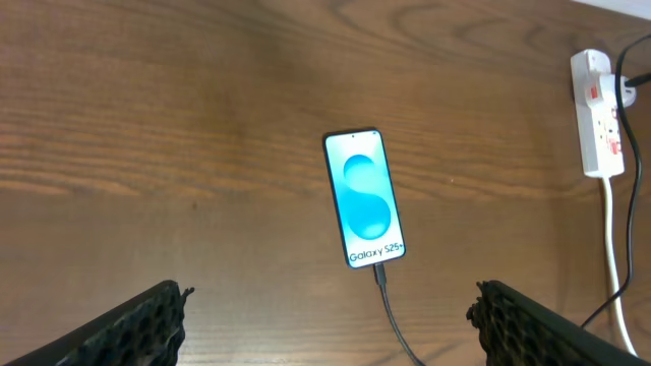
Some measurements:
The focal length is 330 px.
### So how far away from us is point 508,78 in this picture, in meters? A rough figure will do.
0.50 meters

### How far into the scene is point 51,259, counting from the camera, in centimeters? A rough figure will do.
30 centimeters

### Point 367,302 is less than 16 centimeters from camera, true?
no

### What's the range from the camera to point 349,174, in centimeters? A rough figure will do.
39 centimeters

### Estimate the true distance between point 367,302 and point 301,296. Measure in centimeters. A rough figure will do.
8 centimeters

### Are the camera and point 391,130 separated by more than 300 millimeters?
yes

